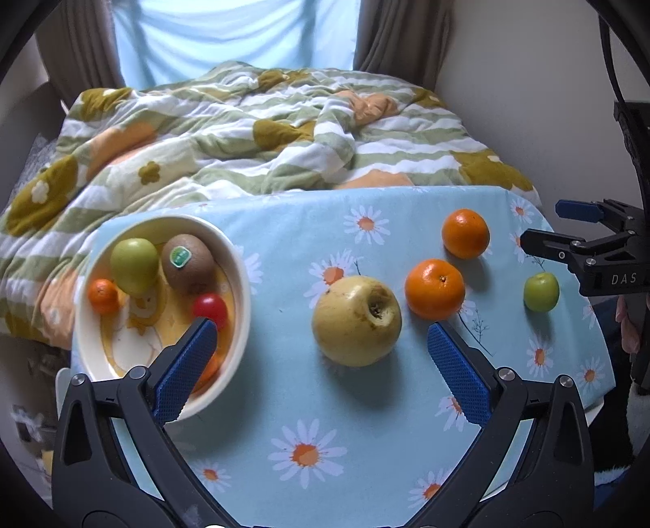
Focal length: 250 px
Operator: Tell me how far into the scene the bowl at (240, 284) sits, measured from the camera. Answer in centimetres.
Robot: 19.7
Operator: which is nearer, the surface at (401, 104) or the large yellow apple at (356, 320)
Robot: large yellow apple at (356, 320)
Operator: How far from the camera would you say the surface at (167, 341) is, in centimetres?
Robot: 18.6
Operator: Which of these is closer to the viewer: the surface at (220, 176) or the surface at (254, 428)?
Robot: surface at (254, 428)
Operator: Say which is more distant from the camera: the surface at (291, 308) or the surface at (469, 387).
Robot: surface at (291, 308)
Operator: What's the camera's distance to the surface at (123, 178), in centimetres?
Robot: 48.4
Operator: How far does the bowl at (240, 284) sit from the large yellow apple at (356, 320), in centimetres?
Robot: 9.9
